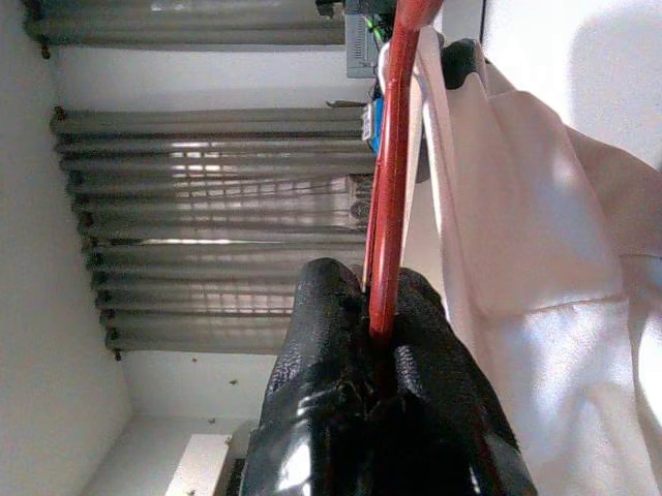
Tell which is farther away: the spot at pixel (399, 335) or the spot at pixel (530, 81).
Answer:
The spot at pixel (530, 81).
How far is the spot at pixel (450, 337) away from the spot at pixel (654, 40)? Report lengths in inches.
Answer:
Roughly 10.2 inches.
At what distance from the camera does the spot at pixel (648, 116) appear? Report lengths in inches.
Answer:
Roughly 9.0 inches.
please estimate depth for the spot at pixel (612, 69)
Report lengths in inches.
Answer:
Roughly 10.4 inches.
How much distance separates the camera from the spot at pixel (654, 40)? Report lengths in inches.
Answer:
Roughly 9.0 inches.
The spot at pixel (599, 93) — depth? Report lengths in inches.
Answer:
Roughly 10.9 inches.
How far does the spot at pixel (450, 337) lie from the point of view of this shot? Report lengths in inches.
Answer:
Roughly 2.6 inches.
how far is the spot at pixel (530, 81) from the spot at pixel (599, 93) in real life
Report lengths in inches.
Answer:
Roughly 4.6 inches.
